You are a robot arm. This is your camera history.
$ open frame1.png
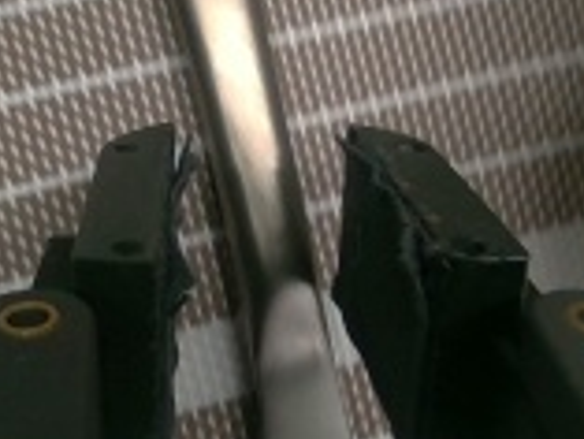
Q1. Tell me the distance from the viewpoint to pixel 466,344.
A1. About 3.0 inches

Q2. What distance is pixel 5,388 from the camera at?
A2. About 2.4 inches

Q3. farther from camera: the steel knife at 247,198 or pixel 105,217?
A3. The steel knife at 247,198

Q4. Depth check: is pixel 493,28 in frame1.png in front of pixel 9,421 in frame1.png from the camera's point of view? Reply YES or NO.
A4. NO

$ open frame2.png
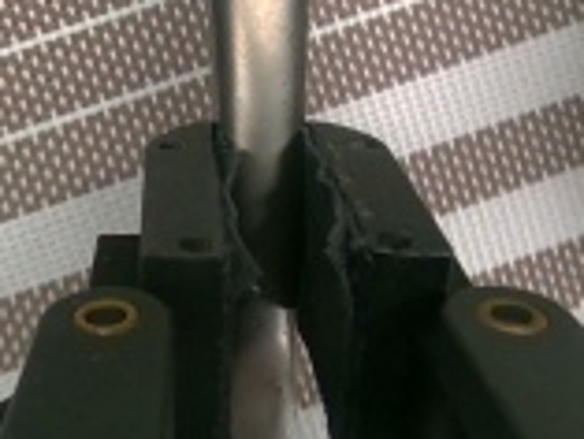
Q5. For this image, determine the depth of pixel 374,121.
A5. About 5.2 inches

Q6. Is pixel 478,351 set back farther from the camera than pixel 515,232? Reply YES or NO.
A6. NO

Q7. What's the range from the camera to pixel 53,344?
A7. About 2.6 inches

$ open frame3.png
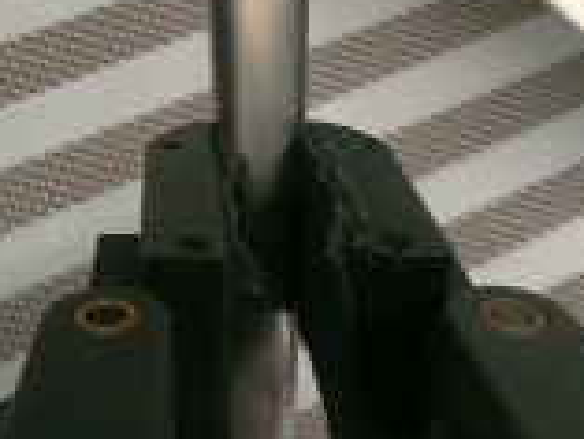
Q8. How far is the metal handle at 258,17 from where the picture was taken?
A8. About 3.7 inches

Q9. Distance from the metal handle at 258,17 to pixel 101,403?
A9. About 2.0 inches

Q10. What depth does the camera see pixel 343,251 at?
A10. About 3.3 inches

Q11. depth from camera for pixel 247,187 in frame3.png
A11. About 3.9 inches

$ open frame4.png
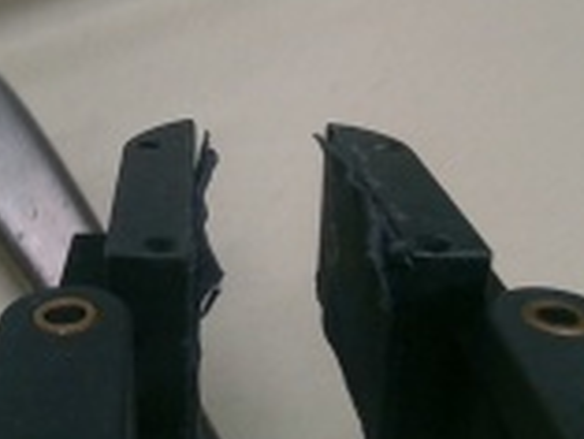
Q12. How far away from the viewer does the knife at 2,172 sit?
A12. About 4.6 inches

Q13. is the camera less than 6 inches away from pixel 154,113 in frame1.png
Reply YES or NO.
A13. YES

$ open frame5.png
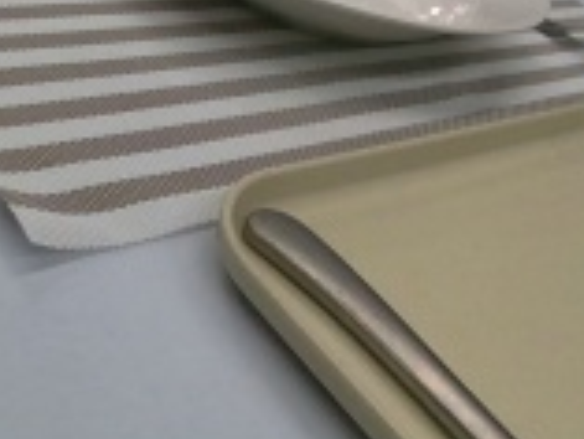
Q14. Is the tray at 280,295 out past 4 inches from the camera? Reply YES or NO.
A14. YES

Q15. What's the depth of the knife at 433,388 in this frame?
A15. About 7.9 inches

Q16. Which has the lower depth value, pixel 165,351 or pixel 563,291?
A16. Pixel 165,351

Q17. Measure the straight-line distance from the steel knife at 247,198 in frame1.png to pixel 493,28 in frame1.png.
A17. About 2.1 inches

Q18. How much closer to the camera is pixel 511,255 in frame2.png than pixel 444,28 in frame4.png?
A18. 1.5 inches

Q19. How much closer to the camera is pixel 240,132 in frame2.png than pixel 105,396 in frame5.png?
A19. 3.1 inches

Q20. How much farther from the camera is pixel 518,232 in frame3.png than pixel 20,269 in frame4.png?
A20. 2.8 inches

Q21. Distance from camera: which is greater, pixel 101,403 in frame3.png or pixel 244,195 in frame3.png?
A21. Pixel 244,195 in frame3.png

